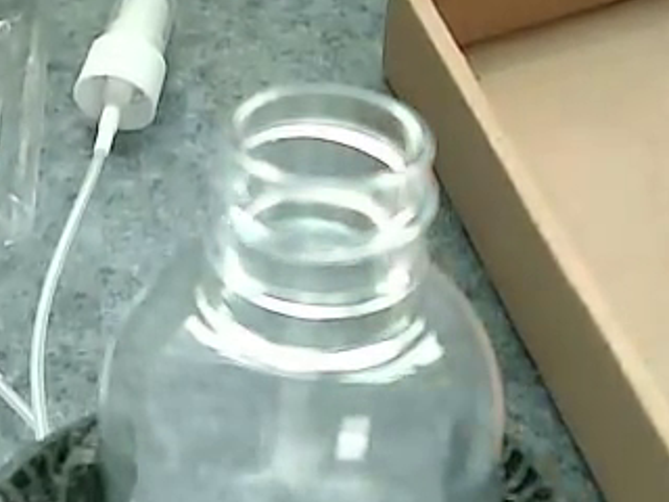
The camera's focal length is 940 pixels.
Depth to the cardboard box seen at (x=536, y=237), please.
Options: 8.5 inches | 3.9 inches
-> 8.5 inches
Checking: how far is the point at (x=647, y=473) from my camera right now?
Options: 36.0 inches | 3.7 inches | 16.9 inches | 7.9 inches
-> 7.9 inches
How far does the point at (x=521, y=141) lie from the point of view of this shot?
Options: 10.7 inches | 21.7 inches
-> 10.7 inches
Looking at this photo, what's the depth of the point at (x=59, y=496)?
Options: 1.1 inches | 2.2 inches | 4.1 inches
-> 4.1 inches
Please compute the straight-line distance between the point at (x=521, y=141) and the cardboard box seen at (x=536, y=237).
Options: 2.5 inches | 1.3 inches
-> 2.5 inches
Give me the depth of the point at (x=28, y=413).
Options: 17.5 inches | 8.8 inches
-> 8.8 inches
